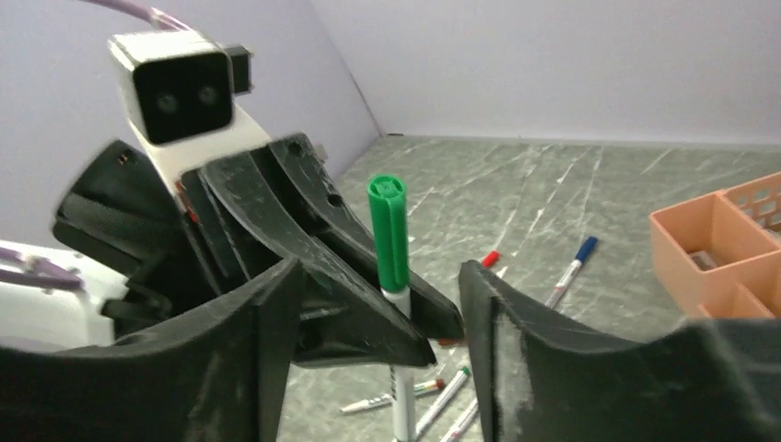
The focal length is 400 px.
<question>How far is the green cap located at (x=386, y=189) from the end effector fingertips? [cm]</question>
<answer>Around 3.8 cm to the green cap located at (x=386, y=189).</answer>
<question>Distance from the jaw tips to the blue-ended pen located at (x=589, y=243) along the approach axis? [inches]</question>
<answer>Something like 8.5 in.</answer>
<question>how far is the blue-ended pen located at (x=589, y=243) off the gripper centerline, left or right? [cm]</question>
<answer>Roughly 24.5 cm to the right for the blue-ended pen located at (x=589, y=243).</answer>
